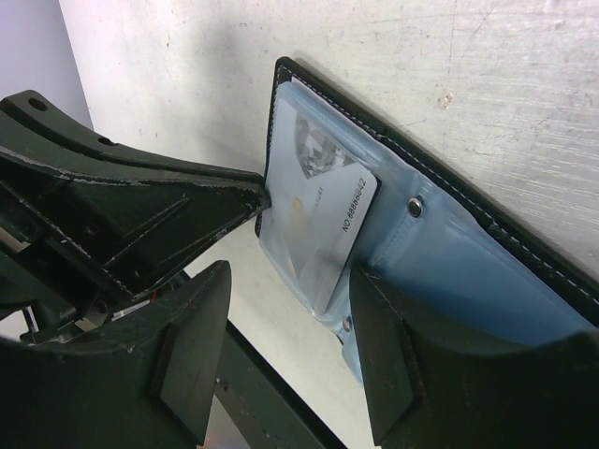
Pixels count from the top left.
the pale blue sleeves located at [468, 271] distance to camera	10.5 cm
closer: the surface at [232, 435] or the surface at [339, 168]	The surface at [339, 168]
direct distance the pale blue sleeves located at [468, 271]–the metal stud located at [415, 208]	2.4 cm
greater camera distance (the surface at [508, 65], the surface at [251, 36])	The surface at [251, 36]
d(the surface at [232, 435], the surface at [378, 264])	39.1 cm
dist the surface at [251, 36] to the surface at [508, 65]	11.8 cm
